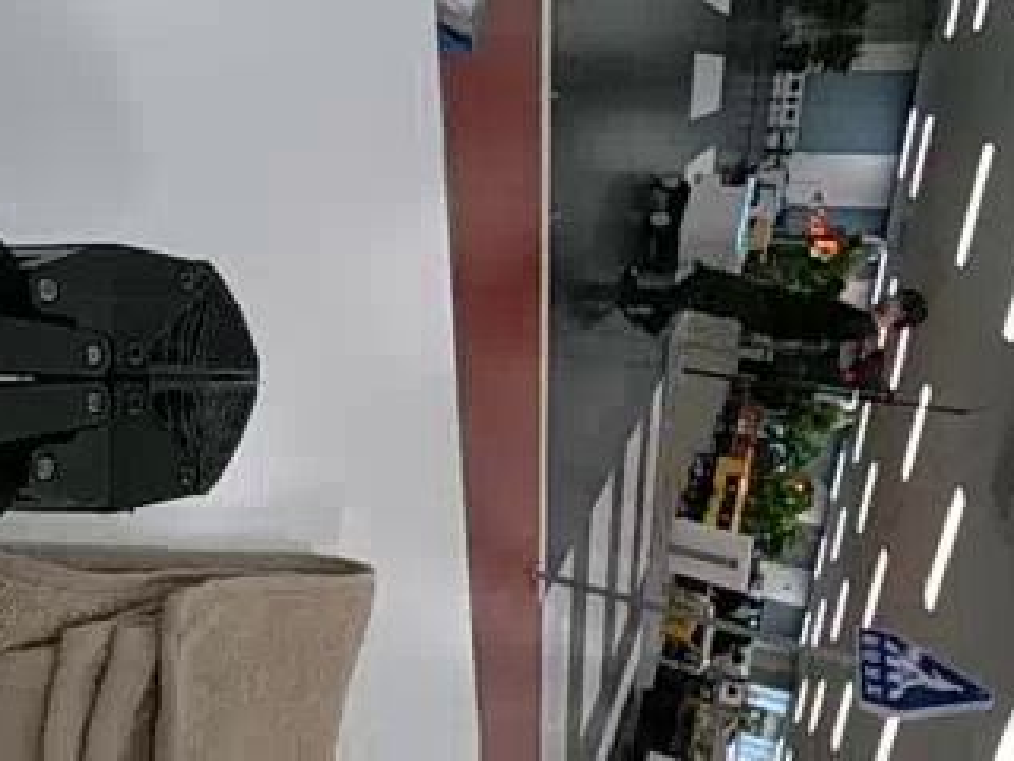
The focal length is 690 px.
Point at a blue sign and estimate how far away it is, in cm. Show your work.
Location: (911, 689)
Opposite edges: (857, 673), (961, 673)
Size in pixels = 961 - 857 = 104 px
True size ≈ 40.9 cm
Depth = focal length × true size / size in pixels = 690 × 40.9 / 104 = 271.4 cm
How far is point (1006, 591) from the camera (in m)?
4.75
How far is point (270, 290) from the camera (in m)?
0.34
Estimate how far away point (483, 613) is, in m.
3.09
